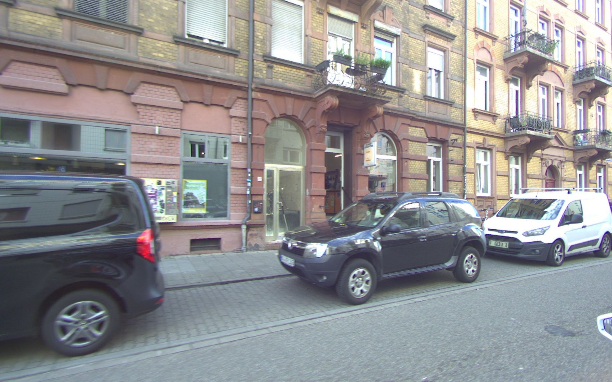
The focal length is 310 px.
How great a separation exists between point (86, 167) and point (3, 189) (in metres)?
11.9

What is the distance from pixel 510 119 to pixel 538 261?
29.3ft

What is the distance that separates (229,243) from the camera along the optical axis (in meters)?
8.53

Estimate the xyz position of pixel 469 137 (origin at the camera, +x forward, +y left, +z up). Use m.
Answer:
(13.73, -7.07, 2.36)

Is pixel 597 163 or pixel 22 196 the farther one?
pixel 597 163

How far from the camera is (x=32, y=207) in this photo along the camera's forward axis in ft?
9.91

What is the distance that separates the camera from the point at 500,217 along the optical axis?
839 cm

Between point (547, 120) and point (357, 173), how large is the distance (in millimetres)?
13062

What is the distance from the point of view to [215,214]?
8.47m

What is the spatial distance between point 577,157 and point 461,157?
10433mm

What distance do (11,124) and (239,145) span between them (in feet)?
26.0

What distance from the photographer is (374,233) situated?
4853mm

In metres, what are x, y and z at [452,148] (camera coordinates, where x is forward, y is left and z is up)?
(13.12, -6.04, 1.81)

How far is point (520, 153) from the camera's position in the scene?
15612 mm

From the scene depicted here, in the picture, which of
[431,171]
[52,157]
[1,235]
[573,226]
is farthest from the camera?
[431,171]

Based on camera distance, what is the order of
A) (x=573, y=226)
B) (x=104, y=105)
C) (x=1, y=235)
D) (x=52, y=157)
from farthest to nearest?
1. (x=52, y=157)
2. (x=573, y=226)
3. (x=104, y=105)
4. (x=1, y=235)

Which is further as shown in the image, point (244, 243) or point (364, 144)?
point (364, 144)

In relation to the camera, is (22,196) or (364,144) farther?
(364,144)

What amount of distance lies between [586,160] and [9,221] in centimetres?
2495

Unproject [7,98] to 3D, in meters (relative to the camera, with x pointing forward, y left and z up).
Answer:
(6.52, 6.26, 1.90)

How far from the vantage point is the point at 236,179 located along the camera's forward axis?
345 inches

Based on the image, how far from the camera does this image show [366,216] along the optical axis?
22.2 feet

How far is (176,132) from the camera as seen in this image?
7916 millimetres
